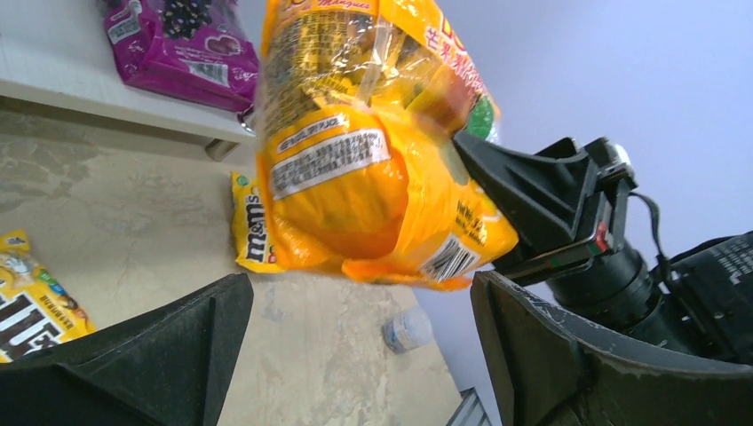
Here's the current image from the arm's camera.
Operator: For an observer opposite the camera and looking at it, does the packet near (43,317) appear to the right of the purple pouch near (184,53)?
Robot: Yes.
Operator: Is the gripper's left side, from the camera's view, the side facing the packet near (43,317)?
Robot: Yes.
